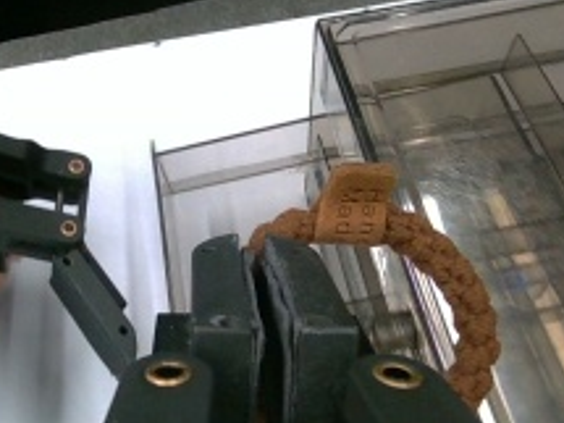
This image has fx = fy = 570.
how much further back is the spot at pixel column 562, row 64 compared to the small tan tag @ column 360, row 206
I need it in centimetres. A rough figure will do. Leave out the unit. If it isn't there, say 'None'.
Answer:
15
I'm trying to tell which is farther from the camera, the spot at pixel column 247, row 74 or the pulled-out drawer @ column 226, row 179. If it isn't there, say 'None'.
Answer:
spot at pixel column 247, row 74
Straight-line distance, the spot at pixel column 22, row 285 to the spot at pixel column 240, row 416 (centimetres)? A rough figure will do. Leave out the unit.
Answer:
22
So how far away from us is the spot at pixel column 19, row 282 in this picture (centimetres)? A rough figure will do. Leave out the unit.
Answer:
26
